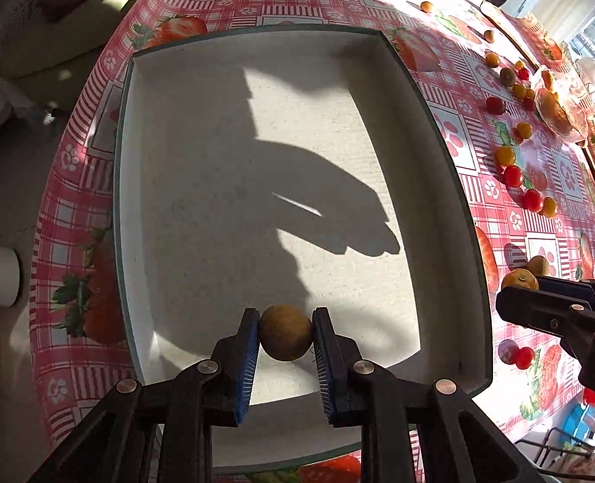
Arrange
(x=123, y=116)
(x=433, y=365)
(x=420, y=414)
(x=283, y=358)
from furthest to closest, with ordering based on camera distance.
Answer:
1. (x=433, y=365)
2. (x=123, y=116)
3. (x=283, y=358)
4. (x=420, y=414)

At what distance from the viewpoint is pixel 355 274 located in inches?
6.59

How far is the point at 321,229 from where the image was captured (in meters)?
0.171

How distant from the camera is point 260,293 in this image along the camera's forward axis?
0.159m

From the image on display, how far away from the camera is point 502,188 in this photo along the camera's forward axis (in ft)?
0.664

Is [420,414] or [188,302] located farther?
[188,302]

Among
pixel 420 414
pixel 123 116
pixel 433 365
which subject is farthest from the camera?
pixel 433 365

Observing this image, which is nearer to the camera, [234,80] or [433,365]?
[433,365]

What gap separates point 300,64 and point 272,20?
9.2 centimetres

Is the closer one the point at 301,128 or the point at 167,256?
the point at 167,256

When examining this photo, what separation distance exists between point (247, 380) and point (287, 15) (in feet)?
1.090

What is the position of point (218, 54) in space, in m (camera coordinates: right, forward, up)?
(-0.063, 0.177, 0.155)

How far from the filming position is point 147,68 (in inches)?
6.32

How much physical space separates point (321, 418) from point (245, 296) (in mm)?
93

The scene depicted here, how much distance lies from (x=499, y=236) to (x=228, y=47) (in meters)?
0.280

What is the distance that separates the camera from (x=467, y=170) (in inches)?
7.89

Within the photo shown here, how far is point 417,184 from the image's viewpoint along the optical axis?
186 millimetres

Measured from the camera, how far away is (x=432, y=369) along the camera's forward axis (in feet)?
0.528

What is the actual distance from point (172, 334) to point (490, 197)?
275 millimetres

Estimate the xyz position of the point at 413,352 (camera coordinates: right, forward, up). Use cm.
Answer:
(8.0, 16.2, -7.5)

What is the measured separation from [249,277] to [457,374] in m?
0.170

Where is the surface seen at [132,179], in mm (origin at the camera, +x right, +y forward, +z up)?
(-107, 149, 41)

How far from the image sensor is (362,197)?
0.178m
